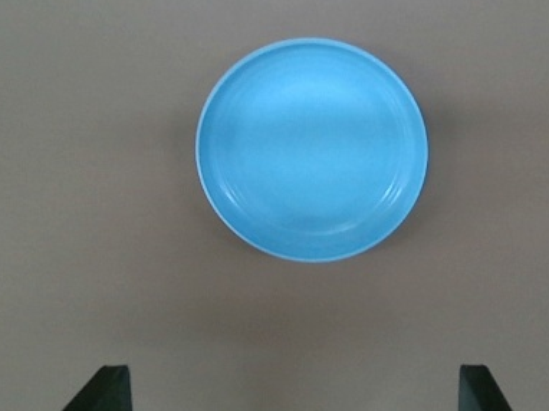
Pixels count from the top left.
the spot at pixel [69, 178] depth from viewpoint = 53.1 cm
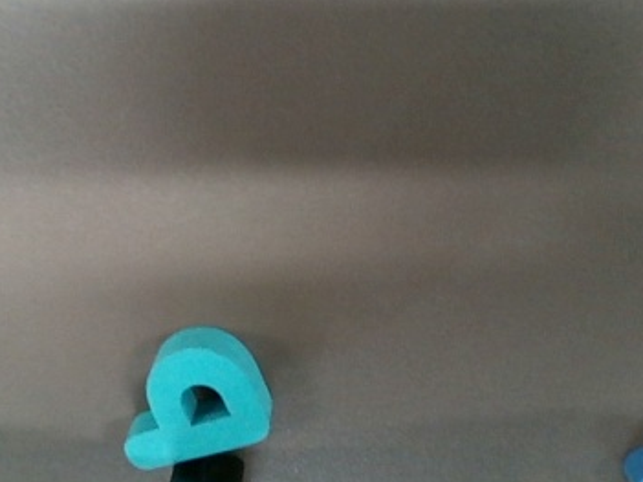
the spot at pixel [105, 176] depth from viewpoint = 12.9 cm
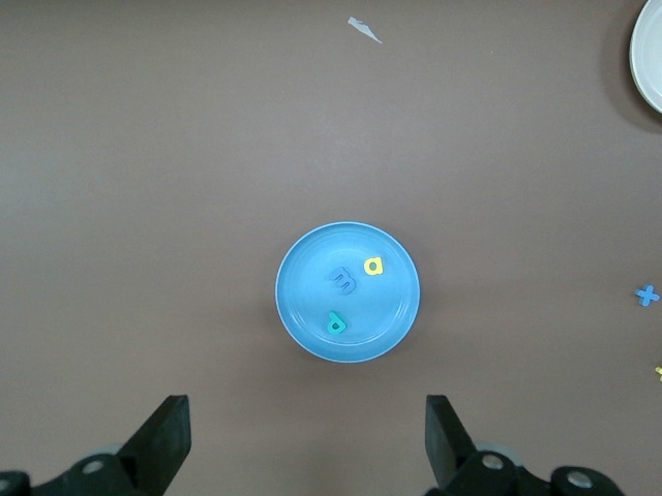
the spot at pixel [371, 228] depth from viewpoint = 53.9 cm
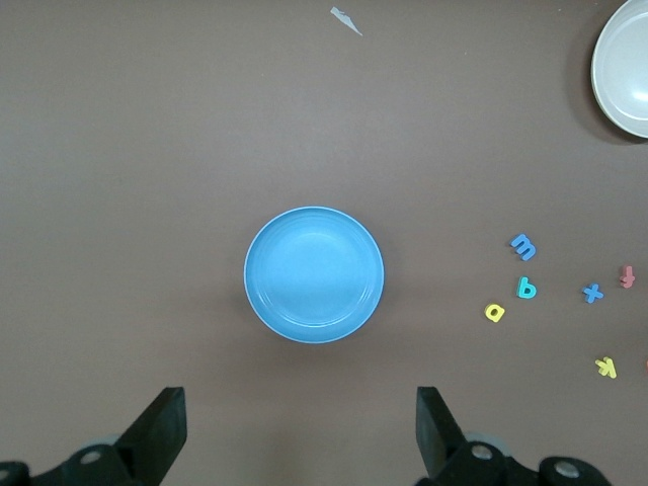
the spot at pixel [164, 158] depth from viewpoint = 56.0 cm
